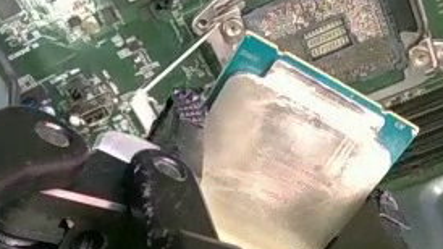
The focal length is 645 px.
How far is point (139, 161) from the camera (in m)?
0.113
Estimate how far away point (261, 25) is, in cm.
27.6
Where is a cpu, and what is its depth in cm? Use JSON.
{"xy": [299, 167], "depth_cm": 14.4}
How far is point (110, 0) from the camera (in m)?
0.276
